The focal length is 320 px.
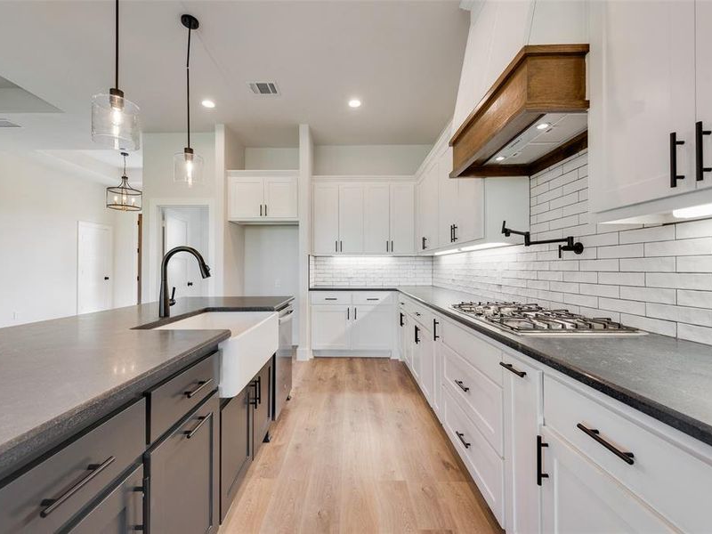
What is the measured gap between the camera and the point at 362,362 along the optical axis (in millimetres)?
4152

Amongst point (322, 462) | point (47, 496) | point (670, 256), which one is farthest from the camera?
point (322, 462)

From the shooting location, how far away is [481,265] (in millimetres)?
3121

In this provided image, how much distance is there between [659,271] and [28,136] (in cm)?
678

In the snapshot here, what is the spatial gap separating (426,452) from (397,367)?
1817 mm

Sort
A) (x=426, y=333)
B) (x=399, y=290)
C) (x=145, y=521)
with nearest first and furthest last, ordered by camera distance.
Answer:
(x=145, y=521) → (x=426, y=333) → (x=399, y=290)

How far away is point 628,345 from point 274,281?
14.4ft

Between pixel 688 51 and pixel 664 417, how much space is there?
97 cm

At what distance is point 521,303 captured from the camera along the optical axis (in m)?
2.38

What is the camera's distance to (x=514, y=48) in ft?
4.88

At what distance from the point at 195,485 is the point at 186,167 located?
6.85 feet

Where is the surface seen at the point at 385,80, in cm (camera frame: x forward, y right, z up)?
(320, 29, 185)

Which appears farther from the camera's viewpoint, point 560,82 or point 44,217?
point 44,217

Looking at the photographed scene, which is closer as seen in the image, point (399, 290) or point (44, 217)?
point (399, 290)

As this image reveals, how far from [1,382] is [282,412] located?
7.22 ft

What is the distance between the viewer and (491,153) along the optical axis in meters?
1.91

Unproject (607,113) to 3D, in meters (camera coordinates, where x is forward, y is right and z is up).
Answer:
(1.21, 0.92, 0.56)

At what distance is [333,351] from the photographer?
4.32m

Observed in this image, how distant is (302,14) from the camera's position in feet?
7.75

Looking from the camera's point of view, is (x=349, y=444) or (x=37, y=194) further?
(x=37, y=194)

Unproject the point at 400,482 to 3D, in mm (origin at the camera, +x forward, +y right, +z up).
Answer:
(1841, 253, -1235)

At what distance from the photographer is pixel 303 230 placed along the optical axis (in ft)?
13.8

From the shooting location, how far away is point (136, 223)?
7.21 metres
